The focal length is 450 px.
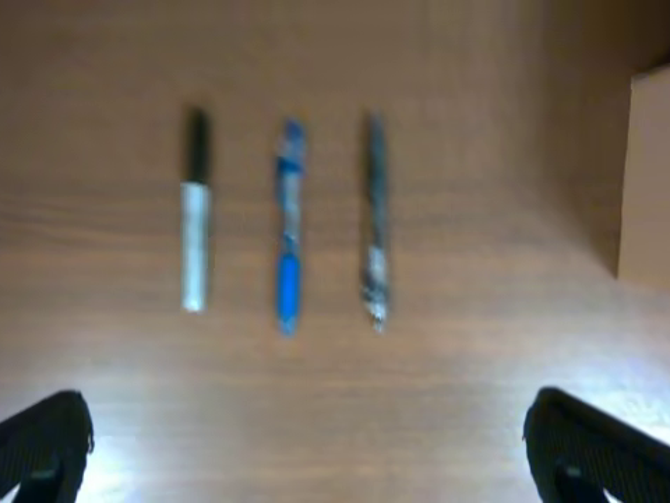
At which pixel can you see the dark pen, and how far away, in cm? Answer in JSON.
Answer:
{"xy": [376, 222], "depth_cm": 30.6}

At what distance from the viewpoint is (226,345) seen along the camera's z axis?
318 mm

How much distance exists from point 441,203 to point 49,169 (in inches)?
10.63

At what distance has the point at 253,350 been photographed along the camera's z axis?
0.318 m

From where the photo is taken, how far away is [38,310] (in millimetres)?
312

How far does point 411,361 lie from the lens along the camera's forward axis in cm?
32.1

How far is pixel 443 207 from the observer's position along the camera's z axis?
0.311 meters

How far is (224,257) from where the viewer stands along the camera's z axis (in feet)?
1.021

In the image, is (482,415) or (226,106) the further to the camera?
(482,415)

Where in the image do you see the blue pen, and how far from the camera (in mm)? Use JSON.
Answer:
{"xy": [288, 229], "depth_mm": 305}

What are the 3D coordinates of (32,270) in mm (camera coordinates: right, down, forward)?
(-214, 13, 309)

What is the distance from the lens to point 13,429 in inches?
2.80

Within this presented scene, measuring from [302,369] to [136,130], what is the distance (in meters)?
0.201

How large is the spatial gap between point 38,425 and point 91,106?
0.924ft

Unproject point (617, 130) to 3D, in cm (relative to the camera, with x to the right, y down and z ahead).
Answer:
(18.8, -8.0, 30.8)

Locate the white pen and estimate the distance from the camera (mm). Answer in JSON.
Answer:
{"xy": [193, 210], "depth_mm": 297}

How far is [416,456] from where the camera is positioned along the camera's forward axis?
329 millimetres

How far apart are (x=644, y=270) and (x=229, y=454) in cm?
30.5
